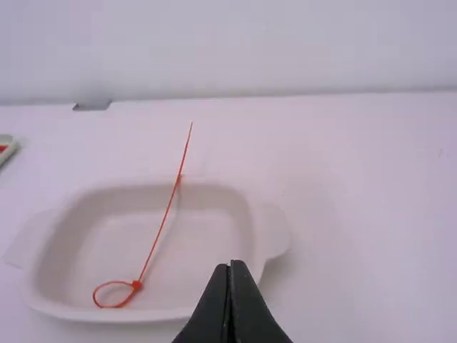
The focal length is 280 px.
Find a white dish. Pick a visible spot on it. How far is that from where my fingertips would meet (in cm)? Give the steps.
Where the fingertips would meet: at (231, 277), depth ≈ 9.5 cm
White dish: at (94, 242), depth ≈ 28.6 cm
Forward = object depth - fingertip depth = 28.6 - 9.5 = 19.1 cm
Right of the fingertips ≈ -13.9 cm
Down from the fingertips ≈ 3.5 cm
Distance = √(forward² + right² + down²) = √(19.1² + (-13.9)² + 3.5²) = 23.9 cm
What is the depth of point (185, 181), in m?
0.302
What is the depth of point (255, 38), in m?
0.482
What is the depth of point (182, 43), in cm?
48.4
